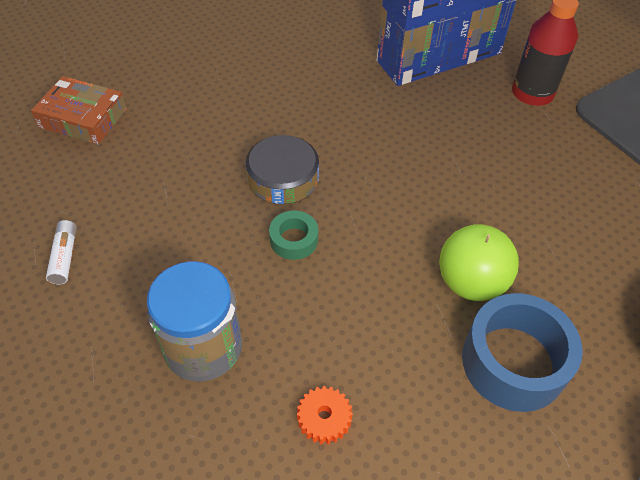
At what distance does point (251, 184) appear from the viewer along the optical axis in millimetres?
743

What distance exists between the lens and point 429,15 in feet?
2.624

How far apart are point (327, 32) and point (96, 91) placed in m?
0.341

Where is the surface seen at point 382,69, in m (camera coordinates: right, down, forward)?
(0.087, -0.237, 0.893)

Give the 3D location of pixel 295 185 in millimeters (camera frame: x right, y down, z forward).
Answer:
(-28, -61, 722)

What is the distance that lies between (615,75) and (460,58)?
218 mm

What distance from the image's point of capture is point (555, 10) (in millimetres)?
760

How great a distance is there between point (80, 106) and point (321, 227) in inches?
13.47

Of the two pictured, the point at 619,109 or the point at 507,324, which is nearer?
the point at 507,324

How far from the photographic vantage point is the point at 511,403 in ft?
1.939

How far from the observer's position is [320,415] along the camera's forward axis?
597 millimetres

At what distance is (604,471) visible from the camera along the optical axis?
571mm

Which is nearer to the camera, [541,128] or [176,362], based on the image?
[176,362]

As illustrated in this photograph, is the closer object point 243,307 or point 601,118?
point 243,307

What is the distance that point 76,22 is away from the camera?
94.7 centimetres

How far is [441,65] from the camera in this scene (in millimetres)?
880

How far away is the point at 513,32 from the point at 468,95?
16.4 cm
